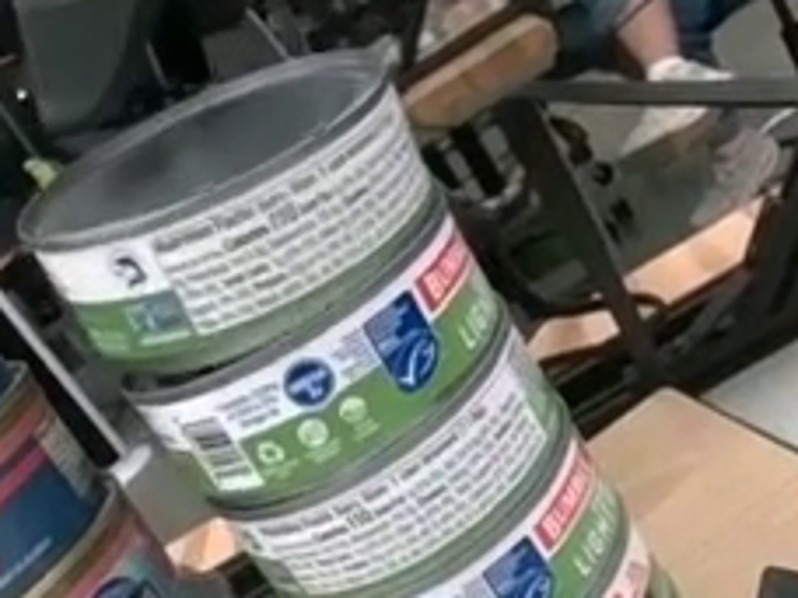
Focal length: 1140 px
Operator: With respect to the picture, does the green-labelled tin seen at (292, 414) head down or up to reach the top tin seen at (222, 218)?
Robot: Up
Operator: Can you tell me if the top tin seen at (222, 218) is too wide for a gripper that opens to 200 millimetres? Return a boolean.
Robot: False
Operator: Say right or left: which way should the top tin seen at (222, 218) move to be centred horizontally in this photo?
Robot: Right
